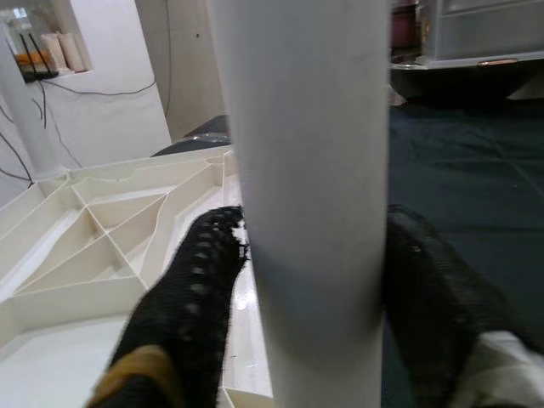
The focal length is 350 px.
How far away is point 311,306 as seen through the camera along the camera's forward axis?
0.079 m

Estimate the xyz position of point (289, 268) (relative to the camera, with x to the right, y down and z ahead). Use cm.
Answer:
(0.4, 1.5, 7.6)

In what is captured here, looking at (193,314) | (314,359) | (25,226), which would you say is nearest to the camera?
(193,314)

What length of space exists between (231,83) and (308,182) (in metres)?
0.025

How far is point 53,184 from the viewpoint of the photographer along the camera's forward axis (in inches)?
18.49

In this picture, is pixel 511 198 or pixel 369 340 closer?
pixel 369 340

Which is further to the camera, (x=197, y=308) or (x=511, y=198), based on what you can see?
(x=511, y=198)

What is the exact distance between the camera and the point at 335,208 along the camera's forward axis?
6.9 cm

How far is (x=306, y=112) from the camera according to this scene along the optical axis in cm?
6.3

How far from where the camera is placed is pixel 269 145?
0.067 metres

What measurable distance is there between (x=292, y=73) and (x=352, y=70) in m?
0.011

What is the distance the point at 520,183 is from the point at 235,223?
0.453 metres

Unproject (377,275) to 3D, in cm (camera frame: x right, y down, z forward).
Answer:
(2.5, 1.7, 8.0)

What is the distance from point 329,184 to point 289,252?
18 mm

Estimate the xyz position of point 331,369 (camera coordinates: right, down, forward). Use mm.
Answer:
(15, 42, 86)

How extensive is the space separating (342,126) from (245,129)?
0.064 ft

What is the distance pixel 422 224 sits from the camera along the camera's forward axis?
7.9 cm

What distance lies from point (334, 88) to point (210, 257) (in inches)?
1.64

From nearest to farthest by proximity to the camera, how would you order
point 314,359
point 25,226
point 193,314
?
point 193,314, point 314,359, point 25,226

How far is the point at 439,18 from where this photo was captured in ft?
2.198

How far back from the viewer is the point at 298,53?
0.060m

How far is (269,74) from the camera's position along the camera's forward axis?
0.062 metres

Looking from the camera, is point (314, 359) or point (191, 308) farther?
point (314, 359)
